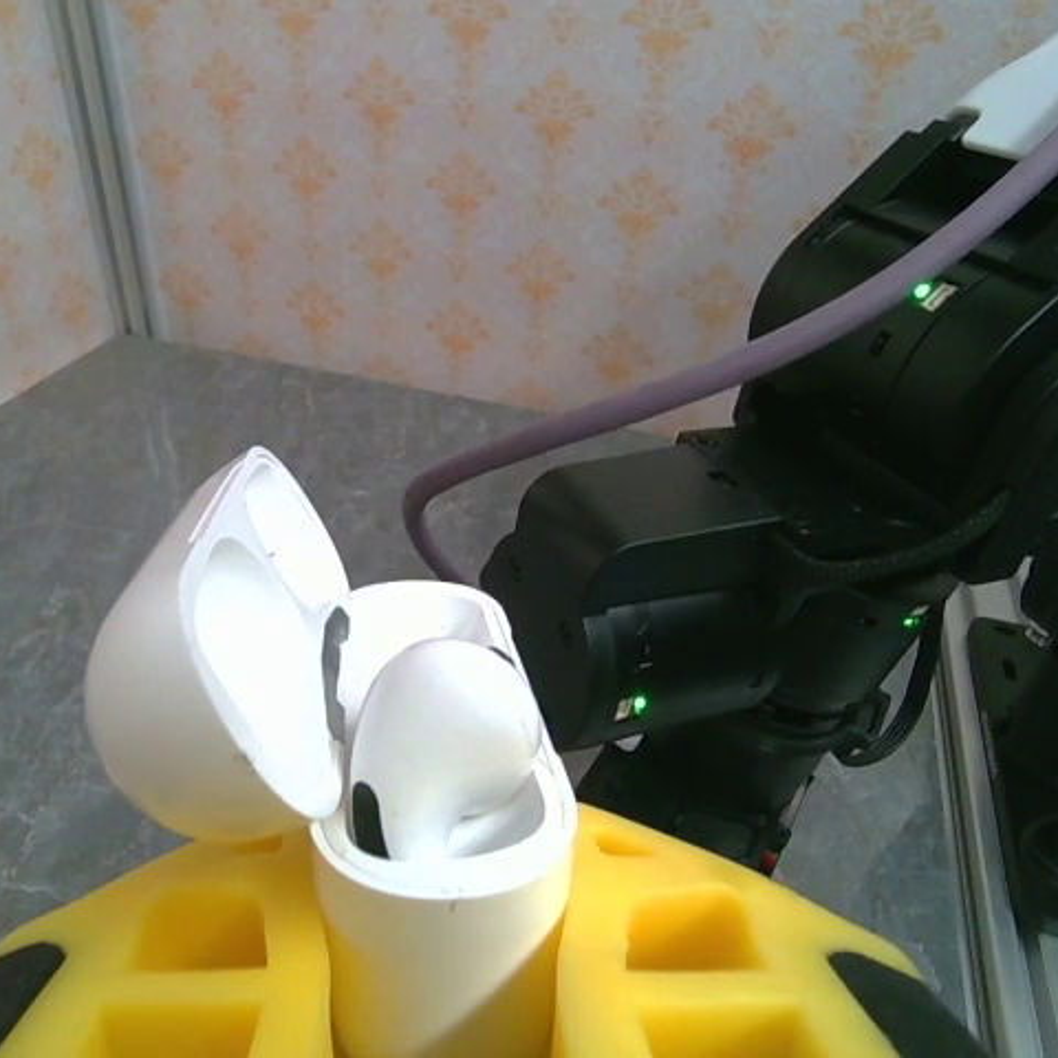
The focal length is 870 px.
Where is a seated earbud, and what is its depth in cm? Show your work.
Position in the image: (444, 754)
Opposite edges: (351, 749), (538, 749)
Apparent size = 538 − 351 = 187 px
Real size ≈ 1.5 cm
Distance from the camera = focal length × real size / apparent size = 870 × 1.5 / 187 = 7.0 cm
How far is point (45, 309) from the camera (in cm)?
77.8
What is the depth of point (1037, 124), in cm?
19.4
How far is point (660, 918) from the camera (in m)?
0.07
